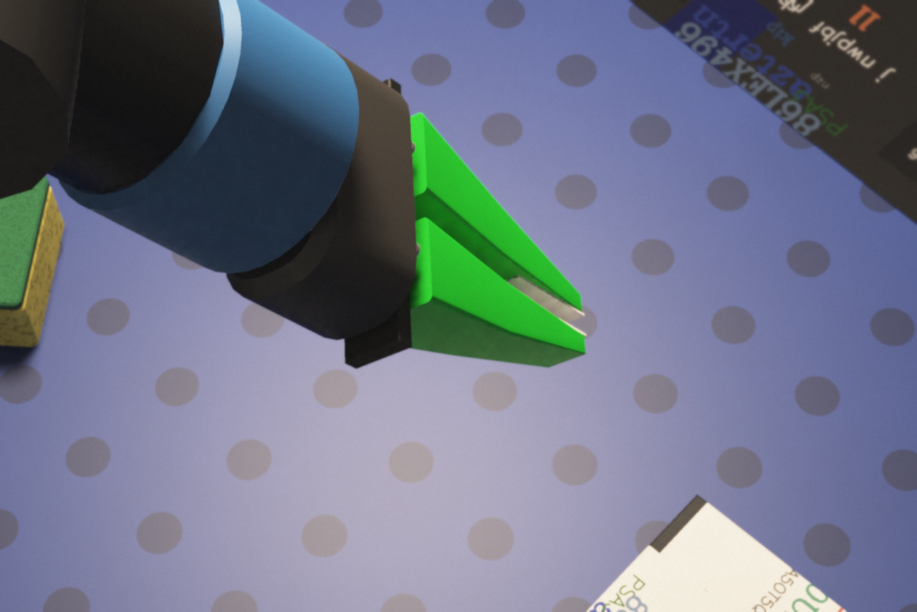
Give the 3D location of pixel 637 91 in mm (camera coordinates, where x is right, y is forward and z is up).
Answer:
(90, 993, 108)

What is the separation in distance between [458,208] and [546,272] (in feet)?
0.18

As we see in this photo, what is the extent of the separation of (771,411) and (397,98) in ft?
1.24

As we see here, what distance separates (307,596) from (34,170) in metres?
0.43

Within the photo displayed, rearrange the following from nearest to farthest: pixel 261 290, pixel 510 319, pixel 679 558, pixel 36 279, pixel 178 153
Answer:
pixel 178 153
pixel 261 290
pixel 510 319
pixel 679 558
pixel 36 279

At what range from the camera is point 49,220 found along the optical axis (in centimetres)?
93.3

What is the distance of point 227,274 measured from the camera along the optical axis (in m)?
0.55

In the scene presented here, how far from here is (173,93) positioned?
481 mm

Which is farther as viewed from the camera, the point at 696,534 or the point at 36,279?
the point at 36,279

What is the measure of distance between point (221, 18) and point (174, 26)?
0.02 metres

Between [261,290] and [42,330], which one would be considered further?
[42,330]

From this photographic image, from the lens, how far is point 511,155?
38.39 inches

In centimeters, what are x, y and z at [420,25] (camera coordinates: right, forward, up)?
(-1.9, 101.8, 14.5)

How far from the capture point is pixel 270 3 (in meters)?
1.03

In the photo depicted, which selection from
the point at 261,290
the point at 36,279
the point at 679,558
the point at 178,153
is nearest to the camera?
the point at 178,153

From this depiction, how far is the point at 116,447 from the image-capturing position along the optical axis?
0.90 m

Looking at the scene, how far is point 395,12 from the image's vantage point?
1023 millimetres

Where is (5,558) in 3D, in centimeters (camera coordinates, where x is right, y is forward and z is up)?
(-20.1, 87.5, -11.2)

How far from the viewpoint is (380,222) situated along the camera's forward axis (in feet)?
1.78

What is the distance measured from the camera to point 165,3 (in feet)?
1.57

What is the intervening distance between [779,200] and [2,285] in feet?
1.21

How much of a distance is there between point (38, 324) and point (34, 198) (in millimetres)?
59
